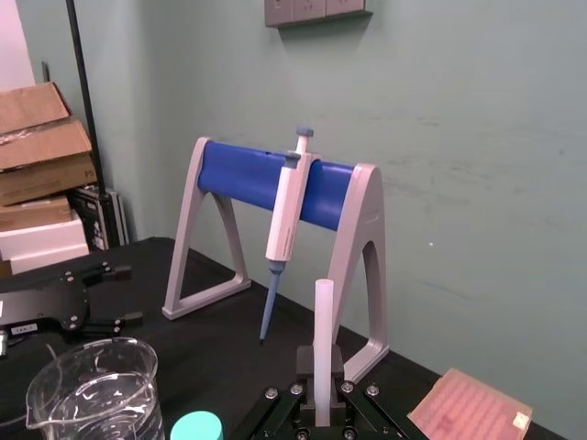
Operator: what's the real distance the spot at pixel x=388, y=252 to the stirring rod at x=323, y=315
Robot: 66.6 cm
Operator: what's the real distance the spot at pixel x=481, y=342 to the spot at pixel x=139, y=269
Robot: 68.5 cm
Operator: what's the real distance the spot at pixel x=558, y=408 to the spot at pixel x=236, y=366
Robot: 58.6 cm
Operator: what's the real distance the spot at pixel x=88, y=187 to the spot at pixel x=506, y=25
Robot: 170.0 cm
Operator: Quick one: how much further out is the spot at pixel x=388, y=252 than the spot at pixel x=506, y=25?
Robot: 23.7 cm
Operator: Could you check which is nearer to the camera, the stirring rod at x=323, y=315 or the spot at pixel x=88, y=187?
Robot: the stirring rod at x=323, y=315
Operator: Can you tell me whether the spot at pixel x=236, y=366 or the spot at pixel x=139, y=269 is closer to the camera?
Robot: the spot at pixel x=236, y=366
